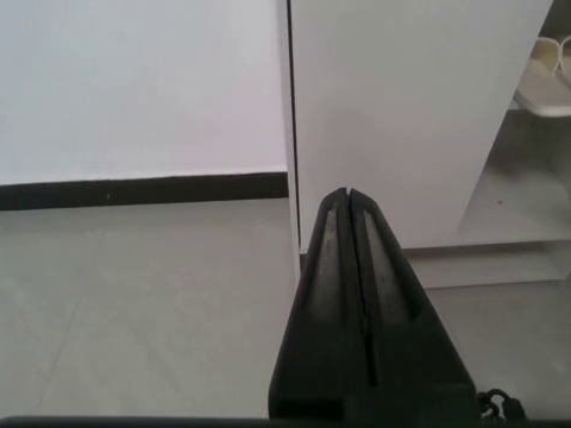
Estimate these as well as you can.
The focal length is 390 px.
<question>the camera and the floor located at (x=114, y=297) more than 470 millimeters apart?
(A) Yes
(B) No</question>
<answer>A</answer>
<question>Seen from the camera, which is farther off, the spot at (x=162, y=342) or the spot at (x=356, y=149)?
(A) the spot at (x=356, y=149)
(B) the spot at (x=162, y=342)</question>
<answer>B</answer>
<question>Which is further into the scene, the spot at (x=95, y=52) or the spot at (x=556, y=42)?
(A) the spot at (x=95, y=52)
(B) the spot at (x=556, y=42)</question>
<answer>A</answer>
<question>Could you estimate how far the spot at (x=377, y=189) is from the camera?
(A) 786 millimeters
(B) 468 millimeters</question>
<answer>B</answer>
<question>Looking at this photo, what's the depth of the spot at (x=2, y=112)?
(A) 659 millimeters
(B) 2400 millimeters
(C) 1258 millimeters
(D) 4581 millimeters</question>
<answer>A</answer>
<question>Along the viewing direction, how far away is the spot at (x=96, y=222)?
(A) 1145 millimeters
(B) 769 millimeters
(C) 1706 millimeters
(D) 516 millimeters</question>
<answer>B</answer>
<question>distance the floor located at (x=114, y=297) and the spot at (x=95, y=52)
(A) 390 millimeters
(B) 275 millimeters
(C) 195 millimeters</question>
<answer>A</answer>
